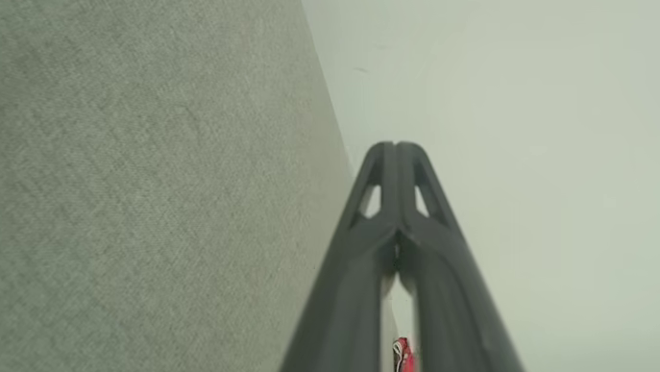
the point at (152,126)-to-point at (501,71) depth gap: 41 centimetres.
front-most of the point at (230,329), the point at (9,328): The point at (9,328).
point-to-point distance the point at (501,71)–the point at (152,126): 53 centimetres.
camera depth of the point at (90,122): 17 centimetres.
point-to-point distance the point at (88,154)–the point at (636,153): 66 centimetres.
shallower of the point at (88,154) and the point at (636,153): The point at (88,154).
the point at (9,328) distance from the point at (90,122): 7 centimetres.
